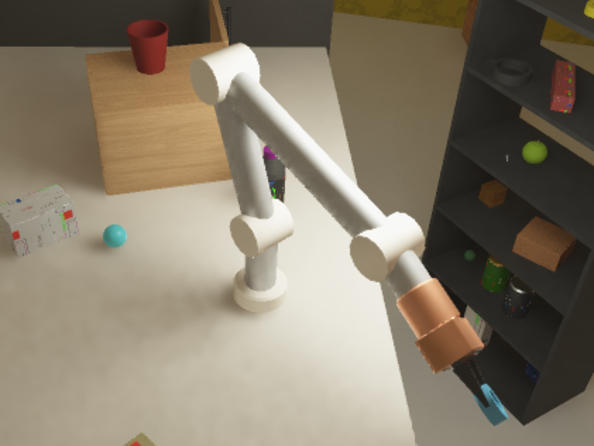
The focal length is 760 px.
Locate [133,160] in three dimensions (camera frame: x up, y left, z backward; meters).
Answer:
(0.121, 0.315, -1.449)

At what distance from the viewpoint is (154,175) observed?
148.5cm

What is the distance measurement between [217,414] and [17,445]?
28.4cm

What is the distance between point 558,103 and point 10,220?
122.0 cm

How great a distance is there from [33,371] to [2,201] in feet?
1.467

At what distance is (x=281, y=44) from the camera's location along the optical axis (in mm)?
1998

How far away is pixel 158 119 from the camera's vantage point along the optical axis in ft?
4.620

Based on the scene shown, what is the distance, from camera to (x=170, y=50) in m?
1.563

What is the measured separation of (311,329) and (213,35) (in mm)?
859

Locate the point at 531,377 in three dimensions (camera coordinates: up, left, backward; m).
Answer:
(-0.466, -0.705, -2.304)

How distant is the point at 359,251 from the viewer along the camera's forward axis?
3.356 feet

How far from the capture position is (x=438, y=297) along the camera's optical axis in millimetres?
982

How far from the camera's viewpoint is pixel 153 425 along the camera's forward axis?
108.0 cm

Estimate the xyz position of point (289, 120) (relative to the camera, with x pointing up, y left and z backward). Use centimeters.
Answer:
(14.3, 1.0, -106.0)

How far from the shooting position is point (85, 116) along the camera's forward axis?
1.701m

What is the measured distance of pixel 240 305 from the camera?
1.265 metres
